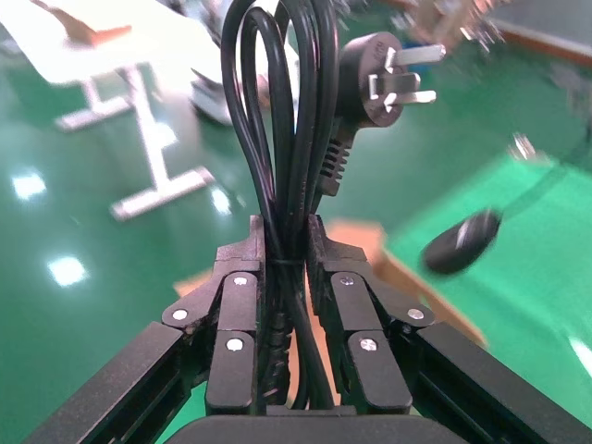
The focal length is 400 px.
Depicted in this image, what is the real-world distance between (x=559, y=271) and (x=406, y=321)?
61.8 centimetres

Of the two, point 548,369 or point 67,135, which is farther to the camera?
point 67,135

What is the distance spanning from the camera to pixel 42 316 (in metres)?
0.539

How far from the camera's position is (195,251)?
622 millimetres

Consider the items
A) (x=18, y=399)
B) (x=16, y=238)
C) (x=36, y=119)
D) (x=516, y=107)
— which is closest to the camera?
(x=18, y=399)

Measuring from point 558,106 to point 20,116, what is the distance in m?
2.283

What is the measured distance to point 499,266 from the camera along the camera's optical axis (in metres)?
0.619

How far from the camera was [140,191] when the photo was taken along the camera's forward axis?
713 millimetres

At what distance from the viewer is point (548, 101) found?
2116mm

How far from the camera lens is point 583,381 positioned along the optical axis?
19.85 inches

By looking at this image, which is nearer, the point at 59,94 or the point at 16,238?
the point at 16,238

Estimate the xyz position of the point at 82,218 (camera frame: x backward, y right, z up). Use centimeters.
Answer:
(-66.7, -37.0, 0.6)

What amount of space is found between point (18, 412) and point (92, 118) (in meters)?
0.630

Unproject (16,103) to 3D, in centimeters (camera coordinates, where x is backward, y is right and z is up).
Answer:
(-91.2, -67.4, 28.7)

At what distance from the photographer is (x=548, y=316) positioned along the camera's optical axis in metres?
0.562

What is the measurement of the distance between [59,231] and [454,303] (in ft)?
2.063

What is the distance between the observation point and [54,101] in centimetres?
91.5

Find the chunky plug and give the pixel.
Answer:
(374, 84)
